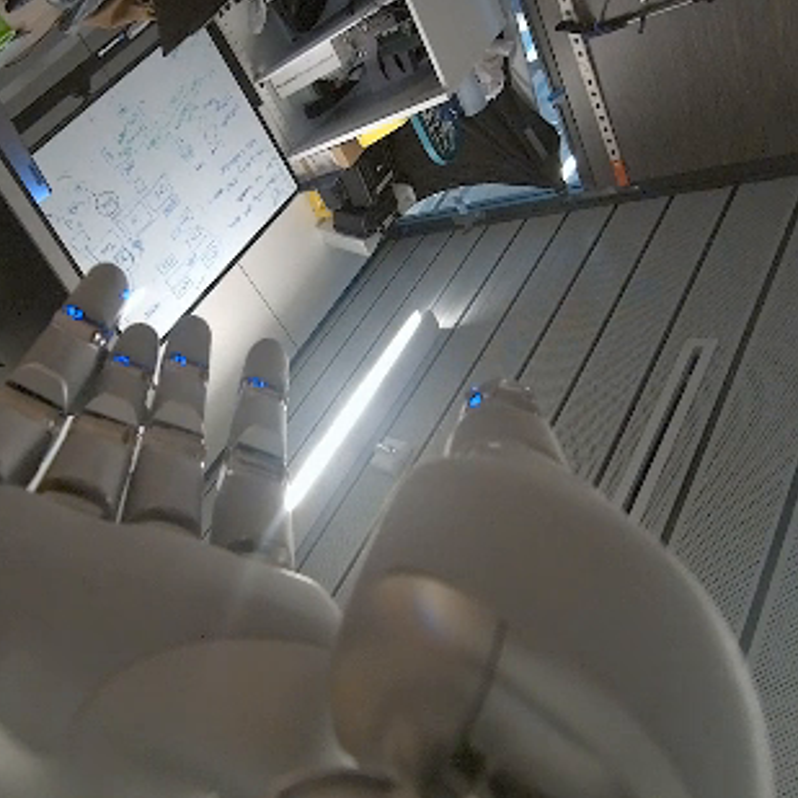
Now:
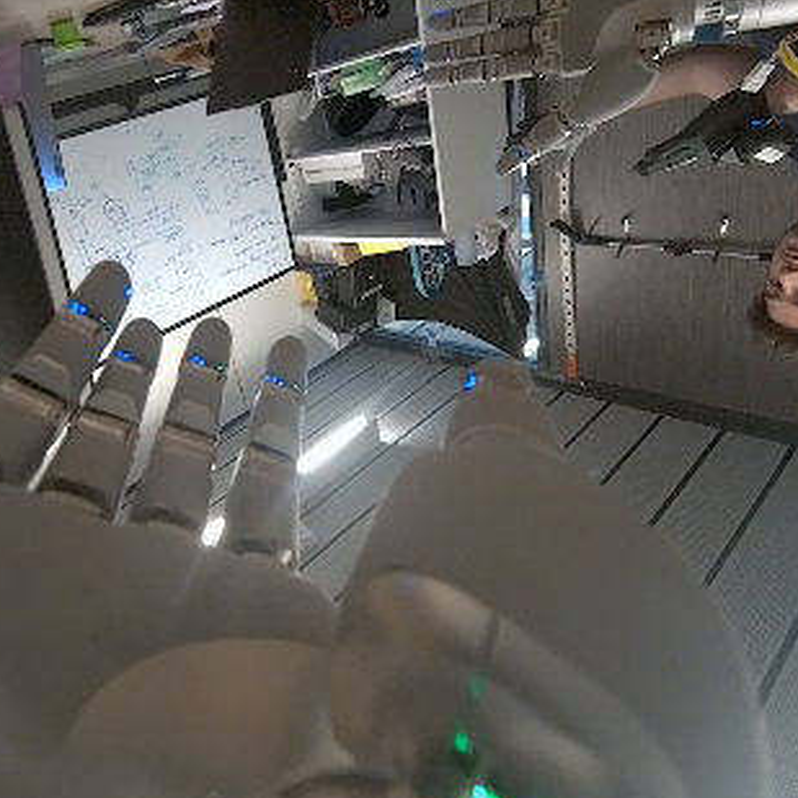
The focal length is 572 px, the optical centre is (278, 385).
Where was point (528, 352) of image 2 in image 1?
[567, 175]
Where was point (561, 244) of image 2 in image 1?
[573, 45]
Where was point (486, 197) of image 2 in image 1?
[477, 29]
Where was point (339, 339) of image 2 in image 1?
[366, 244]
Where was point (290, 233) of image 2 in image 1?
[284, 156]
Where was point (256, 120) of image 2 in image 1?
[213, 52]
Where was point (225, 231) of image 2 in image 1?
[220, 180]
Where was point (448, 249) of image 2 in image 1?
[452, 103]
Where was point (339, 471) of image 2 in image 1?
[410, 372]
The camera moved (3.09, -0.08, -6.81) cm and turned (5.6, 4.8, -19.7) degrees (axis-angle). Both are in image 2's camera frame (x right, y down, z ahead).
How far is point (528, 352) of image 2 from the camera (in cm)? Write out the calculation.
Same point in image 1: (567, 175)
Lens distortion: small, but non-square pixels can throw off triangulation
Depth by eye ~ 272.4 cm
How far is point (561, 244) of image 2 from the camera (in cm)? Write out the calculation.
Same point in image 1: (573, 45)
Lens distortion: small, but non-square pixels can throw off triangulation
Depth by eye ~ 238.7 cm
